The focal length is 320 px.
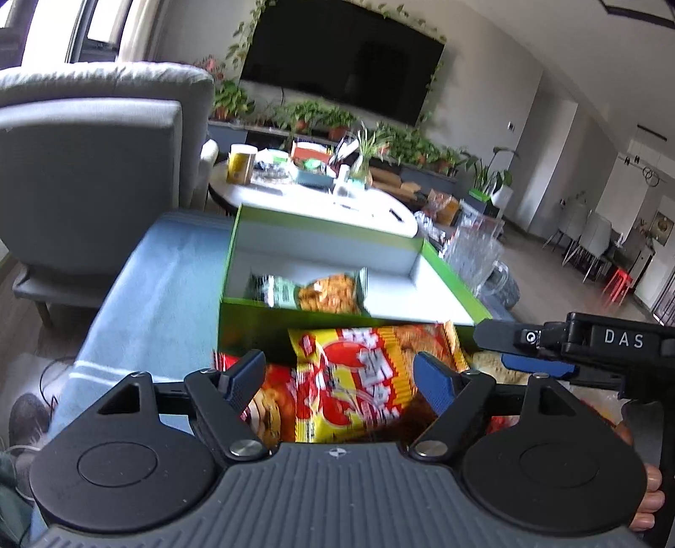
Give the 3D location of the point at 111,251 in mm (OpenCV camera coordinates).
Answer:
(-457, -61, 522)

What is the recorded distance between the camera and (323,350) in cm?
19.7

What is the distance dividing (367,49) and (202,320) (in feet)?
7.959

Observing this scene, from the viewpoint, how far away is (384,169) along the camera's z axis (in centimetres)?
235.6

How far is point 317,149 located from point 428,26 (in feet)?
6.165

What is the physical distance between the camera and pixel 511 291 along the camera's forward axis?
3.227 ft

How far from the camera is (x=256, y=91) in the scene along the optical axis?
190.2 centimetres

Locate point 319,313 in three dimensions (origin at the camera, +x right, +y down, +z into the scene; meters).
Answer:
(-0.012, 0.021, 0.209)

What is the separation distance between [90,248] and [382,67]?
2331 millimetres

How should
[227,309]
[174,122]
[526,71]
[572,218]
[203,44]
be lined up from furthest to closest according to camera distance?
[572,218] → [526,71] → [203,44] → [174,122] → [227,309]

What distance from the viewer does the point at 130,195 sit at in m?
0.420

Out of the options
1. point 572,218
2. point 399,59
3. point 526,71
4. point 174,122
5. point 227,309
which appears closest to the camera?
point 227,309

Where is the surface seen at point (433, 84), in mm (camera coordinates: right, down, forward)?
(807, -1645, 2183)

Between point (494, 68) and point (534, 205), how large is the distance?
1.897 meters

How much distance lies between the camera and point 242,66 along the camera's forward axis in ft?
5.728

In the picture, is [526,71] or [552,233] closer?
[526,71]

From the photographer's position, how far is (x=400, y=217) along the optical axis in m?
1.004

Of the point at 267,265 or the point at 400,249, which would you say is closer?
the point at 267,265

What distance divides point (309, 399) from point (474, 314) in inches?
8.44

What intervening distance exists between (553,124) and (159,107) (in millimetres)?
4266

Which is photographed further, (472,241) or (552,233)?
(552,233)

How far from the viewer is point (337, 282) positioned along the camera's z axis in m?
0.283

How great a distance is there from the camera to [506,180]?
276.9 cm
